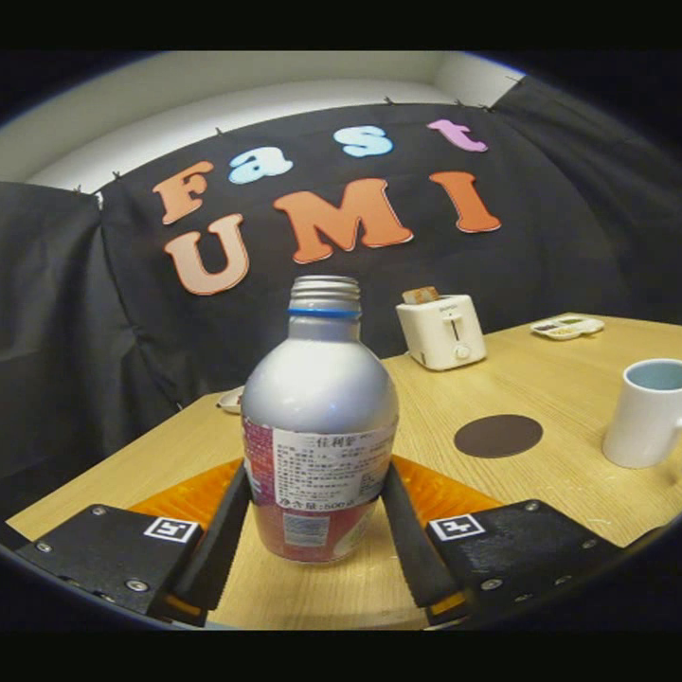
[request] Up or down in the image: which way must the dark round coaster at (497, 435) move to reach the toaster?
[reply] up
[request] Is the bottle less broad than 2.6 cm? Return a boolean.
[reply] false
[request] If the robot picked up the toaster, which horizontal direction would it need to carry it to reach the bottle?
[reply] left
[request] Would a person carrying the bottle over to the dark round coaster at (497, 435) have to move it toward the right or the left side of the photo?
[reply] right
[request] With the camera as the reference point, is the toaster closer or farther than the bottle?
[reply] farther
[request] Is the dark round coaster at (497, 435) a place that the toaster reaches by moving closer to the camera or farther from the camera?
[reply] closer
